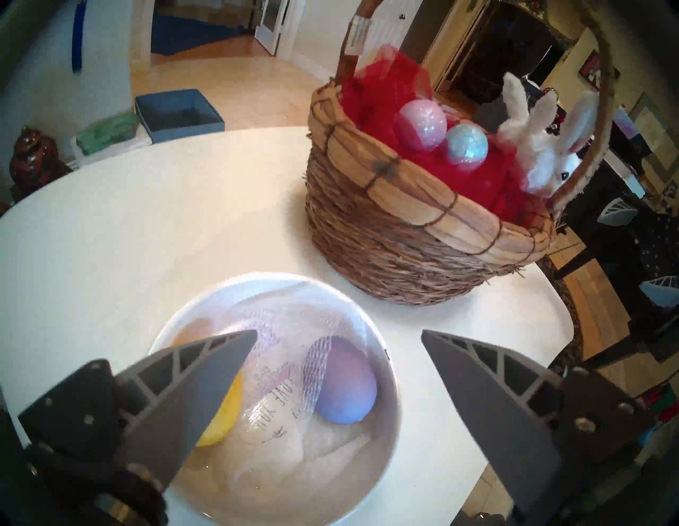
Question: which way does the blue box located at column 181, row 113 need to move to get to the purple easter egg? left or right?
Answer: right

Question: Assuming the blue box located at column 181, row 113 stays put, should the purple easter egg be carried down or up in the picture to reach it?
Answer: up

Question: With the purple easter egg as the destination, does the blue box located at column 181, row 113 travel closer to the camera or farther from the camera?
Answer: closer

